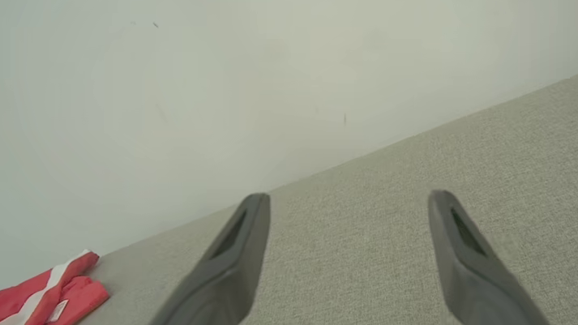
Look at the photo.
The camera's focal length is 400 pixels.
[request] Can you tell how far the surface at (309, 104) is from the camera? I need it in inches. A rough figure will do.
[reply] About 24 inches
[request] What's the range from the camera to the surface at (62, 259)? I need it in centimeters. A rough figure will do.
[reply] About 90 centimeters
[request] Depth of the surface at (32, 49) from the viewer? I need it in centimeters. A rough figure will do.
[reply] About 69 centimeters
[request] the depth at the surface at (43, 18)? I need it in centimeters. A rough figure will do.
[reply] About 66 centimeters
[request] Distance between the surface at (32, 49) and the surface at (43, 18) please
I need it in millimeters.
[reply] About 57 millimeters
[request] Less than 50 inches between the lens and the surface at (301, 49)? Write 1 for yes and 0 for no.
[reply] 1
